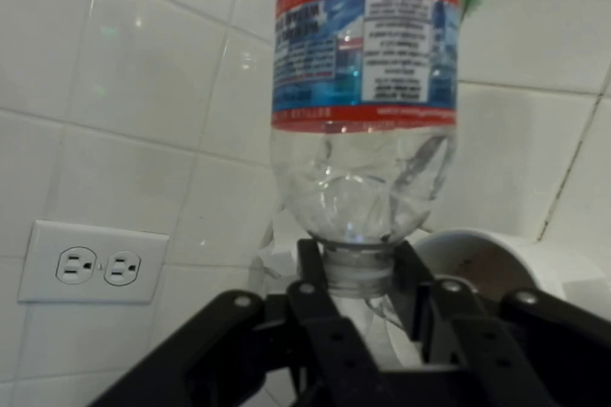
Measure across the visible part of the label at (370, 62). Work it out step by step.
True size: about 5.8 cm
Opposite edges: (274, 62), (456, 62)
Size in pixels = 456 - 274 = 182 px
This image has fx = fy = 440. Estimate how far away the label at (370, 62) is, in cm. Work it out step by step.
Distance from the camera = focal length * true size / size in pixels = 440 * 5.8 / 182 = 14.0 cm
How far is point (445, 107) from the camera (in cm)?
13.9
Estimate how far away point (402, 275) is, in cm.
15.1
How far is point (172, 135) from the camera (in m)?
0.371
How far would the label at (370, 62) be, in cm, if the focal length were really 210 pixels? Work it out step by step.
Distance from the camera = focal length * true size / size in pixels = 210 * 5.8 / 182 = 6.7 cm
